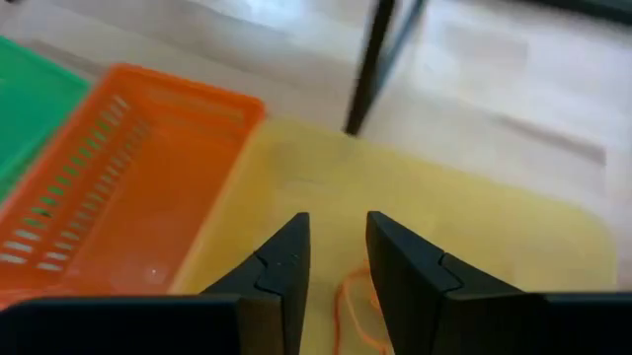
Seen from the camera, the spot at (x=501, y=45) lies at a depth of 28.5 centimeters.
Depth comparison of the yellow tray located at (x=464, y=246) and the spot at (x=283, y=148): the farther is the spot at (x=283, y=148).
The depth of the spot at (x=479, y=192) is 23.0 centimeters.
